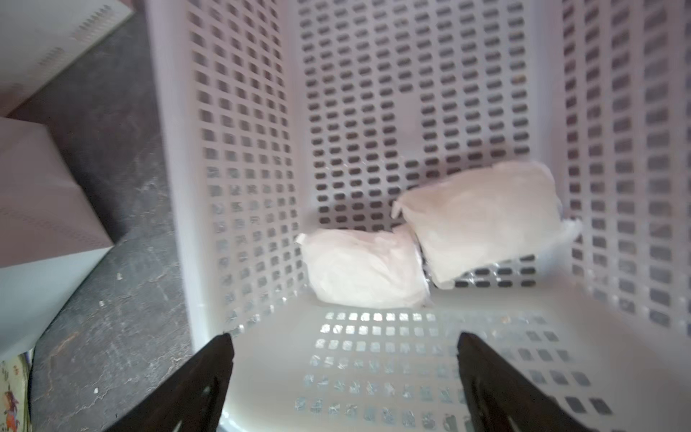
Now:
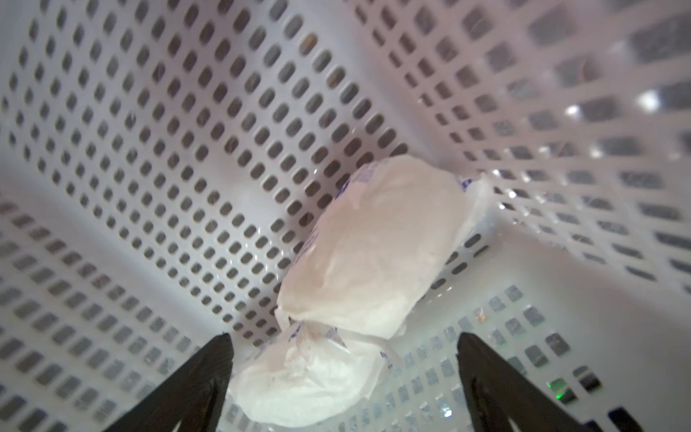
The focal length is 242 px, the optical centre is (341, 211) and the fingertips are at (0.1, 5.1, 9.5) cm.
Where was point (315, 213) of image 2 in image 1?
[442, 173]
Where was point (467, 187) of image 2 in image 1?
[563, 220]
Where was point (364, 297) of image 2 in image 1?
[467, 229]
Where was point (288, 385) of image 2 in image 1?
[368, 251]
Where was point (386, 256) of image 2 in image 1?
[498, 215]
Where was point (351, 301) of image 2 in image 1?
[456, 226]
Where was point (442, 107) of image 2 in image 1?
[582, 161]
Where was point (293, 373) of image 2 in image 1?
[377, 247]
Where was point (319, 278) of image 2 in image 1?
[443, 200]
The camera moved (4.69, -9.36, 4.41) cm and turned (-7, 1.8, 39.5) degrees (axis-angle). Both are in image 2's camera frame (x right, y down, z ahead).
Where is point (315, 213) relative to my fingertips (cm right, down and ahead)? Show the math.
Match in image 1: (442, 173)
Lens distortion: small
Corrected for the turn = (442, 173) rotated by (7, -1.8, -39.5) degrees = (379, 89)
Shift in y = 89 - 213 = -124 px
Pixels from centre = 89 - 211 = -122 px
Depth = (focal length × move down - pixels from centre × move ahead) / shift = (242 × (-9.36) - (-122) × 4.41) / (-124) = (-2265.12 - (-538.02)) / (-124) = -1727.1 / (-124) = 13.9 cm
Right of the camera = (x - centre x) × depth / focal length = (315 - 341) × 13.9 / 242 = -1.5 cm
Down from the camera = (y - centre y) × depth / focal length = (213 - 211) × 13.9 / 242 = 0.1 cm
Offset = (right, down, depth) - fingertips = (-1.5, 0.1, 13.9) - (0.1, 5.1, 9.5) = (-1.6, -5.0, 4.4) cm
Would closing now pinch that exact spot? no
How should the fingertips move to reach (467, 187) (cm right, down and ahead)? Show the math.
Match in image 1: (563, 220)
Lens distortion: small
Corrected for the turn = (563, 220) rotated by (7, -1.8, -39.5) degrees = (503, 50)
Shift in y = 50 - 187 = -137 px
Pixels from centre = 50 - 211 = -161 px
Depth = (focal length × move down - pixels from centre × move ahead) / shift = (242 × (-9.36) - (-161) × 4.41) / (-137) = (-2265.12 - (-710.01)) / (-137) = -1555.11 / (-137) = 11.4 cm
Right of the camera = (x - centre x) × depth / focal length = (467 - 341) × 11.4 / 242 = 5.9 cm
Down from the camera = (y - centre y) × depth / focal length = (187 - 211) × 11.4 / 242 = -1.1 cm
Offset = (right, down, depth) - fingertips = (5.9, -1.1, 11.4) - (0.1, 5.1, 9.5) = (5.8, -6.2, 1.9) cm
Would closing now pinch that exact spot? no
